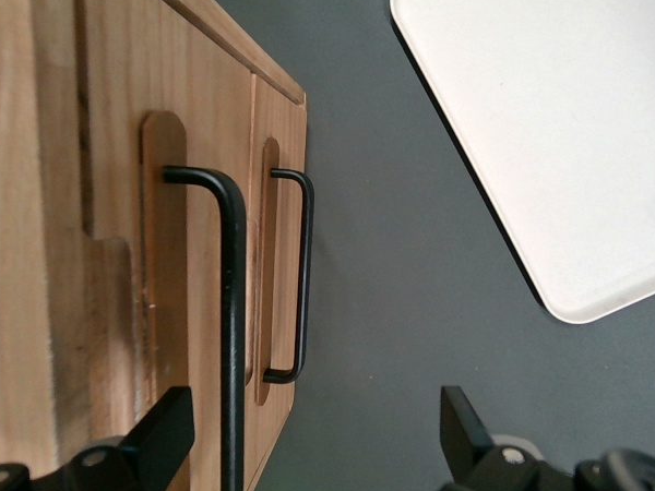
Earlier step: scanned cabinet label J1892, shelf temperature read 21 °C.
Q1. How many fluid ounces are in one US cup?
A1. 8 fluid ounces

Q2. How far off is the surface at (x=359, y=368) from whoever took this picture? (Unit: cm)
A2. 46.9 centimeters

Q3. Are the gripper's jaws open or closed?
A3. Open

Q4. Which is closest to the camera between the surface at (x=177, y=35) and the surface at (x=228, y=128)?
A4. the surface at (x=177, y=35)

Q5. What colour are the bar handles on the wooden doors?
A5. Black

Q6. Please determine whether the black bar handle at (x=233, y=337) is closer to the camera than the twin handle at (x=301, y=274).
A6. yes

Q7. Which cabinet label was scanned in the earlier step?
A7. J1892

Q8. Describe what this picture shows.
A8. A wooden cabinet-like piece with two black bar handles stands on a grey surface beside a white, round-cornered tray-like object, with the gripper's dark jaws at the bottom edge.

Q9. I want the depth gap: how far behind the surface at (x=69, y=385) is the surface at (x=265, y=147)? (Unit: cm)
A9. 16.6 centimeters

